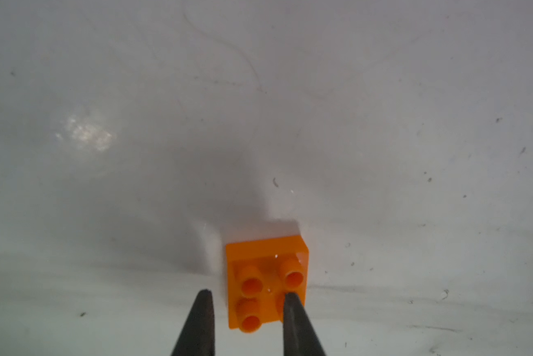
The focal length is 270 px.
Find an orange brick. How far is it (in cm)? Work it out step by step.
Location: (267, 265)
Edges: (227, 285), (306, 282)
Apparent size = √((306 - 227)² + (285 - 282)²) = 79 px
Actual size ≈ 2.9 cm
Distance from the camera = focal length · actual size / apparent size = 270 · 2.9 / 79 = 9.9 cm
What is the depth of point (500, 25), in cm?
9.8
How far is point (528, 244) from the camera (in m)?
0.144
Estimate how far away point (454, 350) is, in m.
0.164
